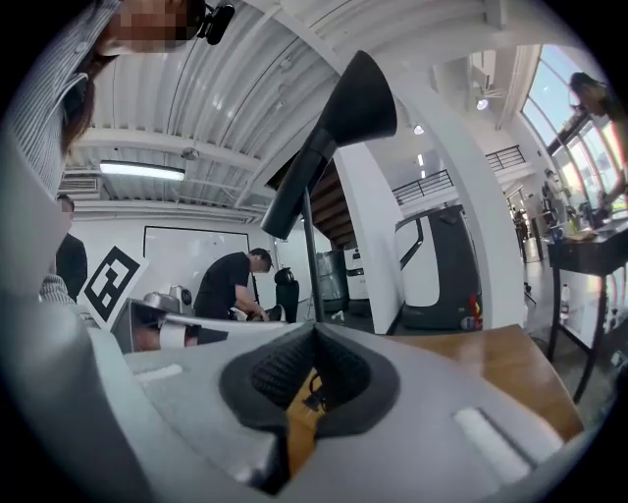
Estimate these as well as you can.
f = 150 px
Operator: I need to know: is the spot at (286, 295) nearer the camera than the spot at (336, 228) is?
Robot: Yep
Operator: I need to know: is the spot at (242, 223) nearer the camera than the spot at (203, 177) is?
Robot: Nope
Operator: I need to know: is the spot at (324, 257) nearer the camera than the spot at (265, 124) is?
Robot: Nope
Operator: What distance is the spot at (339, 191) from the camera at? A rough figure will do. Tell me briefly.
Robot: Looks like 2.4 meters.
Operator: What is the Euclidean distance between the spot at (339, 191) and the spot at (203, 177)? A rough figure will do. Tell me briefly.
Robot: Best guess: 2.3 meters.
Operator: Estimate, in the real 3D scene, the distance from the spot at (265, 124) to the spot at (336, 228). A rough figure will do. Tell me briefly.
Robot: About 2.2 meters.
